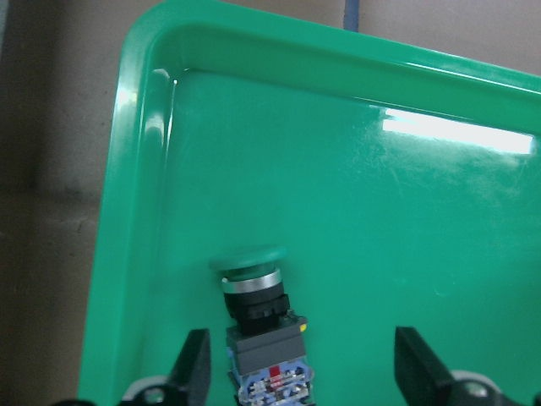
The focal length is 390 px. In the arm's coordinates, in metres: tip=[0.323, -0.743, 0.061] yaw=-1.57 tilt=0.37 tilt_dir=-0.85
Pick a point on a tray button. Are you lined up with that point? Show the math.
Tray button: at (258, 317)
Where the gripper would land: (281, 335)
Gap right in the image ≈ -0.011 m
Gap up in the image ≈ 0.008 m
Image right, in the arm's axes = (cos(yaw), sin(yaw)) = (cos(-1.57), sin(-1.57)) = (0.001, -1.000)
Image up, in the arm's axes = (-sin(yaw), cos(yaw)) = (1.000, 0.001)
Move = gap right × image right + gap up × image up = -0.011 × (0.001, -1.000) + 0.008 × (1.000, 0.001) = (0.008, 0.011) m
New position = tip + move = (0.323, -0.743) + (0.008, 0.011) = (0.331, -0.732) m
Length of the move = √(0.008² + 0.011²) = 0.014 m
Lined up (within 0.02 m)? 0.014 < 0.02, so yes
